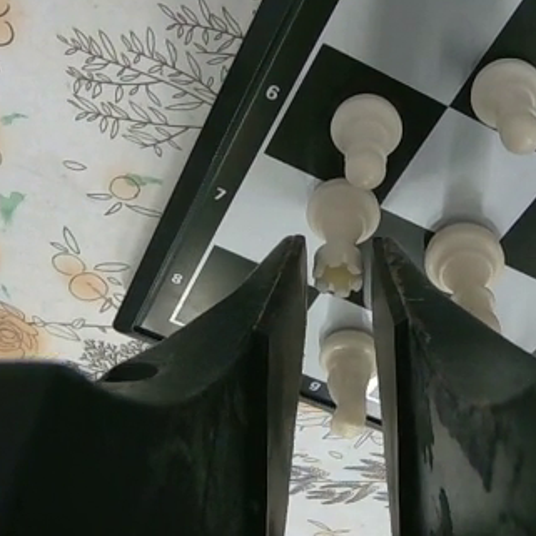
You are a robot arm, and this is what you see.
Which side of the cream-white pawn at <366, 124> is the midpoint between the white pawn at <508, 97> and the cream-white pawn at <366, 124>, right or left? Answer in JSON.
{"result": "right"}

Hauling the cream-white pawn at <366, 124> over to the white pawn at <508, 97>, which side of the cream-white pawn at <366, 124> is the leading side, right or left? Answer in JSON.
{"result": "right"}

